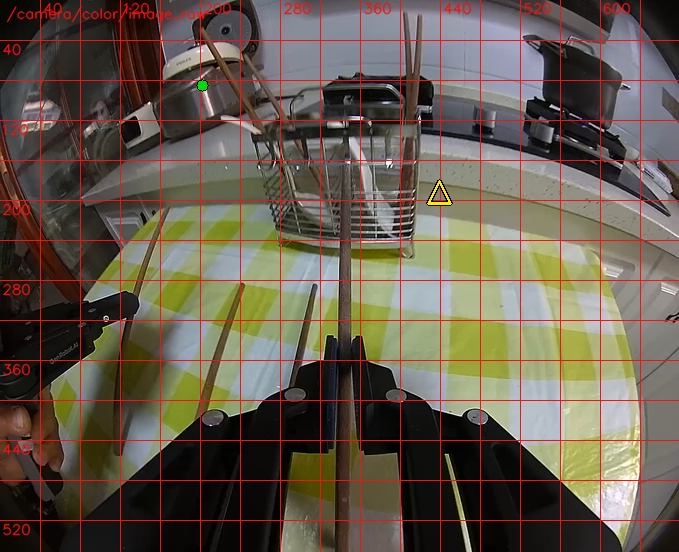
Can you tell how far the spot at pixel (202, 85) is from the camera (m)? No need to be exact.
0.44

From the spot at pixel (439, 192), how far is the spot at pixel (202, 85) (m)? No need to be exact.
0.61

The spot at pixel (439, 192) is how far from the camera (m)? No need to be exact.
0.29

